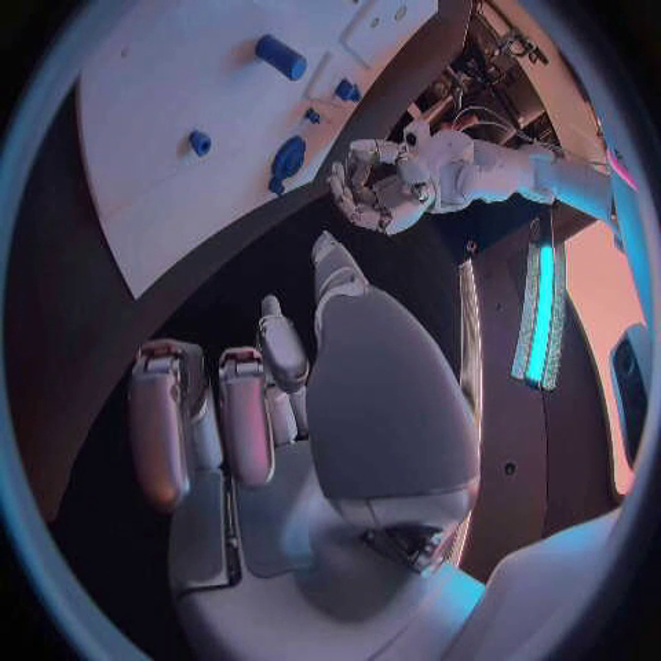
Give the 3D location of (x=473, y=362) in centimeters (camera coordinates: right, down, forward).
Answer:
(174.3, 32.4, 178.7)

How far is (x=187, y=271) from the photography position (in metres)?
0.221

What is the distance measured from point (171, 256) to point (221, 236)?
0.091 metres

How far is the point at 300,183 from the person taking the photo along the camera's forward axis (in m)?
0.351

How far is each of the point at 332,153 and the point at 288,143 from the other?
0.665ft

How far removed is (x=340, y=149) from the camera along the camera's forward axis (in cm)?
37.0

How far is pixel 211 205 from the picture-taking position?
0.570 feet

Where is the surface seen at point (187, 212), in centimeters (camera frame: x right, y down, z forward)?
(-14.5, -9.7, 14.6)

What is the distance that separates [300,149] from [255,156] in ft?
0.264

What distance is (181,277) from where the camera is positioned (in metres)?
0.212

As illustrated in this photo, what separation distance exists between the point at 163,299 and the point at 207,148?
194 millimetres

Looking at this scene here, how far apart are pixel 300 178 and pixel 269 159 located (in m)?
0.148

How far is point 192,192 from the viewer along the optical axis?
0.430 feet

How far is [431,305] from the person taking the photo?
1.679 meters

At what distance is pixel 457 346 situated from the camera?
78.06 inches

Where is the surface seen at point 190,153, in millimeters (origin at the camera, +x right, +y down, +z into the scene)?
(-111, -115, 100)

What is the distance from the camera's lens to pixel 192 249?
197 mm

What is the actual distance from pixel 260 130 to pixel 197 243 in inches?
5.42
